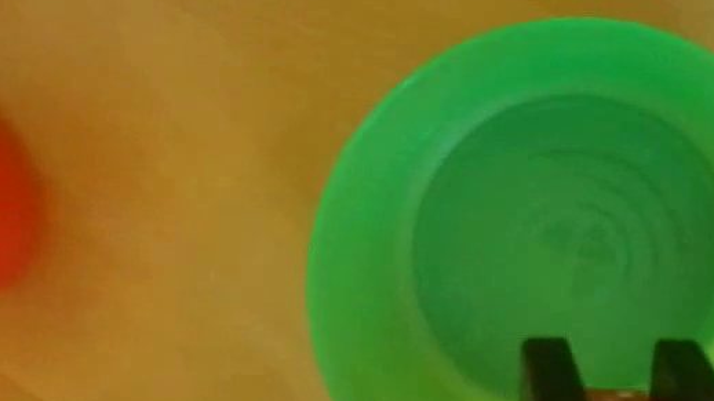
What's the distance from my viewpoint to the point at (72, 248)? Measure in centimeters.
29.9 centimeters, roughly.

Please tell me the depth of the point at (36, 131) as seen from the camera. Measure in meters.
The point at (36, 131) sits about 0.296 meters away.

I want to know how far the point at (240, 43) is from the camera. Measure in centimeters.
It's 27.8 centimeters away.

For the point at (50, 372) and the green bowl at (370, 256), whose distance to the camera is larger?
The more distant is the point at (50, 372).

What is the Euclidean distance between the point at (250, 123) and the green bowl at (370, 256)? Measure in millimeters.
About 53 millimeters.

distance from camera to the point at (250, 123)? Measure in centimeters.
Looks like 28.1 centimeters.

